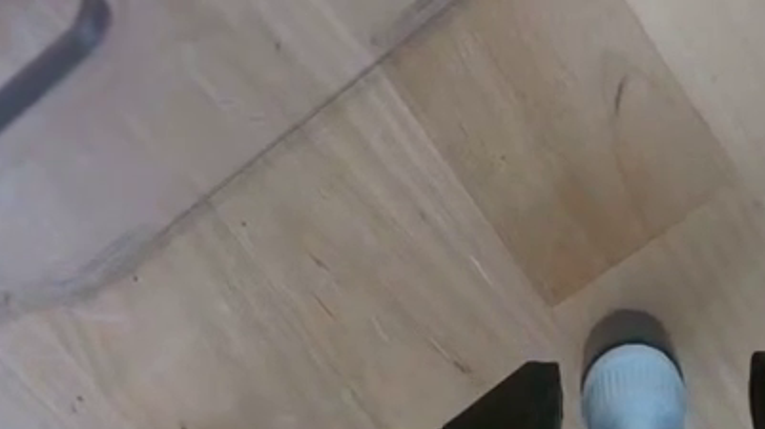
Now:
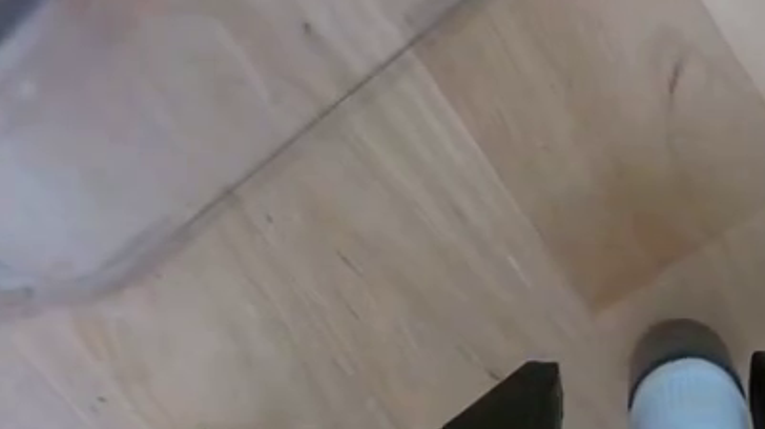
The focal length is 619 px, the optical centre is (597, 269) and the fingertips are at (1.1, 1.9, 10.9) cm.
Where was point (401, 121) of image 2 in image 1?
[368, 131]
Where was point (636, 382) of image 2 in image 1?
[587, 367]
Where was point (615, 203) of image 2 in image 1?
[567, 205]
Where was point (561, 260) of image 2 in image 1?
[520, 258]
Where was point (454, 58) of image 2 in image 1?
[419, 75]
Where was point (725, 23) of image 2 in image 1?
[663, 45]
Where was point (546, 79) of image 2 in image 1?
[503, 93]
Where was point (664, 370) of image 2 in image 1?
[611, 355]
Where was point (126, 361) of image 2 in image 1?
[104, 360]
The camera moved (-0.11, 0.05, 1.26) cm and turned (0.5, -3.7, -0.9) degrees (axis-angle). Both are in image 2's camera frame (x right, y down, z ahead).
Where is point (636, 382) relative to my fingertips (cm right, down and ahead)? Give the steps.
In image 1: (587, 367)
Lens distortion: small
With the camera's turn undone = (587, 367) rotated by (-0.5, 3.7, 0.9) degrees = (625, 373)
Disparity in x = 625 - 636 = -11 px
Pixels from centre = 625 - 597 = 28 px
Depth = (focal length * move right - pixels from centre * move ahead) / disparity = (619 * (-0.11) - 28 * 1.26) / (-11) = (-68.09 - 35.28) / (-11) = -103.37 / (-11) = 9.4 cm
Right of the camera = (x - centre x) * depth / focal length = (636 - 597) * 9.4 / 619 = 0.6 cm
Down from the camera = (y - centre y) * depth / focal length = (382 - 269) * 9.4 / 619 = 1.7 cm
Offset = (right, down, depth) - fingertips = (0.6, 1.7, 9.4) - (1.1, 1.9, 10.9) = (-0.5, -0.2, -1.5) cm
Between the fingers? yes
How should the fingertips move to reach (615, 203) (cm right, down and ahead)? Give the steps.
In image 1: (567, 205)
Lens distortion: small
With the camera's turn undone = (567, 205) rotated by (-0.5, 3.7, 0.9) degrees = (608, 210)
Disparity in x = 608 - 615 = -7 px, too small to triangulate
Depth by eye ≈ 11.4 cm
Right of the camera = (x - centre x) * depth / focal length = (615 - 597) * 11.4 / 619 = 0.3 cm
Down from the camera = (y - centre y) * depth / focal length = (203 - 269) * 11.4 / 619 = -1.2 cm
Offset = (right, down, depth) - fingertips = (0.3, -1.2, 11.4) - (1.1, 1.9, 10.9) = (-0.8, -3.1, 0.5) cm
Between the fingers? no
